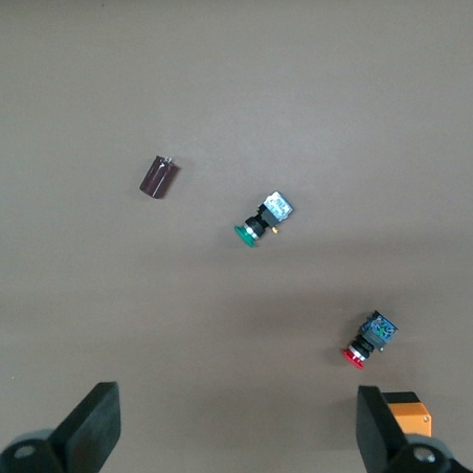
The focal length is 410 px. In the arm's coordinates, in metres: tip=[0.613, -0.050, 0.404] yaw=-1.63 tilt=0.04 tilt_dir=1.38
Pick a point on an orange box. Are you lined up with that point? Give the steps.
Orange box: pixel (411, 415)
Spot straight below the gripper: (270, 257)
Offset right in the image ~ 0.183 m
Offset up in the image ~ -0.204 m
Image right, in the arm's axes = (cos(yaw), sin(yaw)) = (cos(-1.63), sin(-1.63)) = (-0.059, -0.998)
Image up, in the arm's axes = (-sin(yaw), cos(yaw)) = (0.998, -0.059)
Move = offset right * image right + offset up * image up = 0.183 * (-0.059, -0.998) + (-0.204) * (0.998, -0.059) = (-0.214, -0.171) m
Target = tip + move = (0.613, -0.050) + (-0.214, -0.171) = (0.399, -0.221) m
Distance to move = sqrt((-0.214)**2 + (-0.171)**2) = 0.274 m
Lined up (within 0.02 m)? 0.274 >= 0.02, so no
